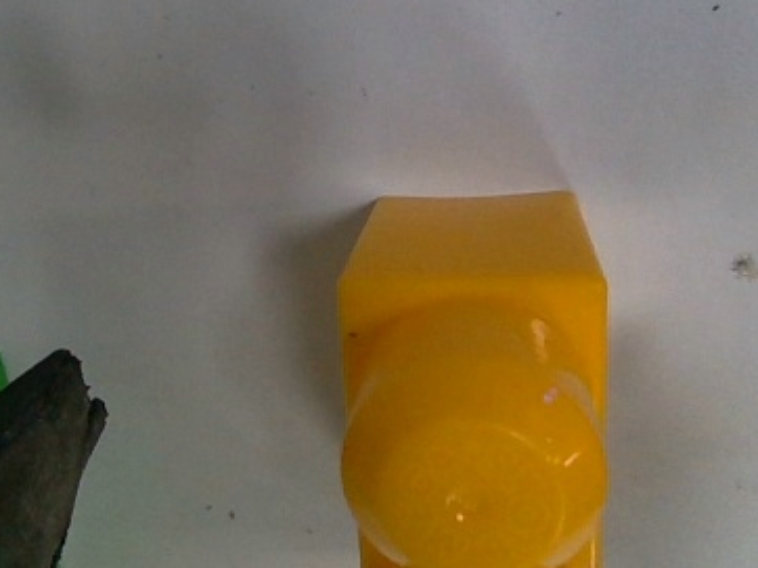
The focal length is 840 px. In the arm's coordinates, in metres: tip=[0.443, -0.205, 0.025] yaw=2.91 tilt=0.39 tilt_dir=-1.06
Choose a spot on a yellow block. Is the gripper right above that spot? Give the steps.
Yellow block: pixel (472, 296)
Spot straight below the gripper: (416, 405)
Offset right in the picture ≈ 0.006 m
Offset up in the picture ≈ 0.015 m
Picture right, in the arm's axes = (cos(yaw), sin(yaw)) = (cos(2.91), sin(2.91)) = (-0.973, 0.230)
Picture up, in the arm's axes = (-sin(yaw), cos(yaw)) = (-0.230, -0.973)
Move = offset right × picture right + offset up × picture up = 0.006 × (-0.973, 0.230) + 0.015 × (-0.230, -0.973) = (-0.009, -0.013) m
Goal = tip + move = (0.443, -0.205) + (-0.009, -0.013) = (0.434, -0.218) m
Length of the move = √((-0.009)² + (-0.013)²) = 0.016 m
Lined up (within 0.02 m)? 0.016 < 0.02, so yes
